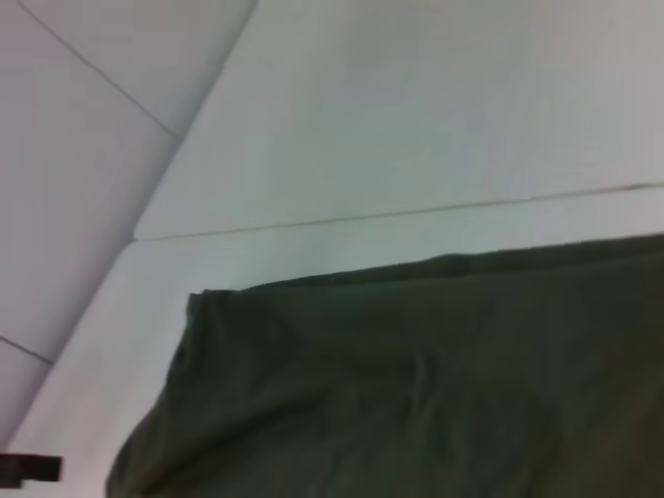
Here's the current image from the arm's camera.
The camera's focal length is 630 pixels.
depth reading for the pale floor at <94, 156>: 36.5 inches
the surface at <274, 405> distance from lens: 20.5 inches
the surface at <376, 423> z-depth: 17.4 inches
direct distance the pale floor at <94, 156>–the surface at <492, 426>: 29.4 inches
the surface at <417, 303>/the surface at <296, 154> farther from lens: The surface at <296, 154>
line length the surface at <193, 18> to the surface at <274, 405>: 29.1 inches
